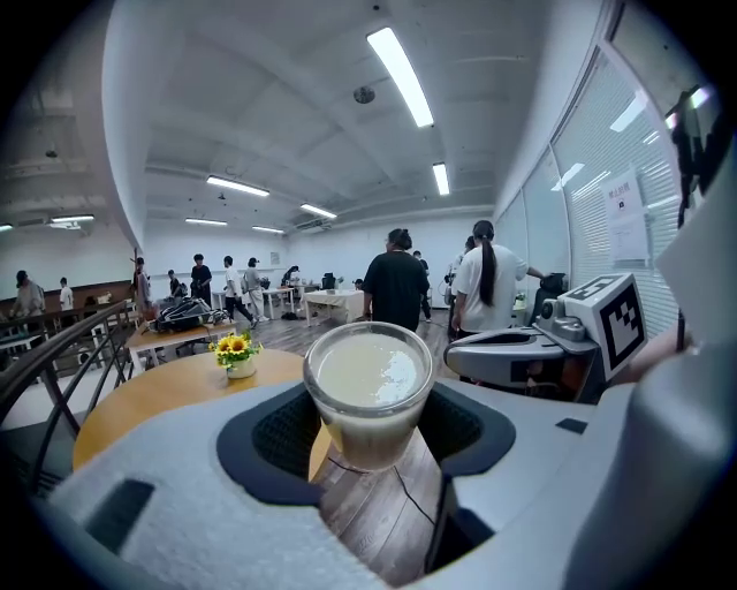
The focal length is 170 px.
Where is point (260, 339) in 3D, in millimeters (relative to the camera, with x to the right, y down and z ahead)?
(-1993, 863, 2880)

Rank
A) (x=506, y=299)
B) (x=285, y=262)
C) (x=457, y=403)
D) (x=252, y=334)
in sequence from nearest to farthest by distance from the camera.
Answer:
1. (x=457, y=403)
2. (x=506, y=299)
3. (x=252, y=334)
4. (x=285, y=262)

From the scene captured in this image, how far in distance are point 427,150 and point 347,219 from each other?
10.408 ft

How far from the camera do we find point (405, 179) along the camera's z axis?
4033 mm

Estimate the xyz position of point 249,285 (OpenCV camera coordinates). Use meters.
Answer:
(-2.956, -0.196, 3.839)

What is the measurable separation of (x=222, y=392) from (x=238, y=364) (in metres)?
0.124

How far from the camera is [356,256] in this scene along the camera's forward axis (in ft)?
18.259

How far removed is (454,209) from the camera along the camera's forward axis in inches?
157.69

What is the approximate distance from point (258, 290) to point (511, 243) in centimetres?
561.6

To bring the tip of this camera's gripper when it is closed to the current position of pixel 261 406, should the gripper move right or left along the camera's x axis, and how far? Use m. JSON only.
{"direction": "left", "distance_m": 0.050}

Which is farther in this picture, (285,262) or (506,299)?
(285,262)

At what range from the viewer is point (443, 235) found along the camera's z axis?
14.670 ft

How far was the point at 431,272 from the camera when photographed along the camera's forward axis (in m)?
4.686

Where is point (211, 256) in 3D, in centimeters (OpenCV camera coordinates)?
(-491.2, -115.1, 429.9)

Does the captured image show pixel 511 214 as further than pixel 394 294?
Yes

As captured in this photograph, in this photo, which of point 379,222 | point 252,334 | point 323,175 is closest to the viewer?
point 252,334

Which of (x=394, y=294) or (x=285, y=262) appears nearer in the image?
(x=394, y=294)

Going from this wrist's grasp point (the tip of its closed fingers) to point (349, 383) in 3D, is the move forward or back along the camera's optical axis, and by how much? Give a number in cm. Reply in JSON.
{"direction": "back", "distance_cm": 4.3}

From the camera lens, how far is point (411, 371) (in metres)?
0.070

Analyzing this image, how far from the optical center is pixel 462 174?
343.7cm

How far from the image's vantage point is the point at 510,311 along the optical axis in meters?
1.230

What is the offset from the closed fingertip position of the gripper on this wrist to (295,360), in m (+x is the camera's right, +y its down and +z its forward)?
(-0.362, 0.273, 0.669)

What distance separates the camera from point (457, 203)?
3.929 m

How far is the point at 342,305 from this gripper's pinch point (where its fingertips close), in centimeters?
308.4

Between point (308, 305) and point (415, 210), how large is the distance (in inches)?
146.62

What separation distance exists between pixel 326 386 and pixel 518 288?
9.678 feet

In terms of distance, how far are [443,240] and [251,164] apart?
16.315 ft
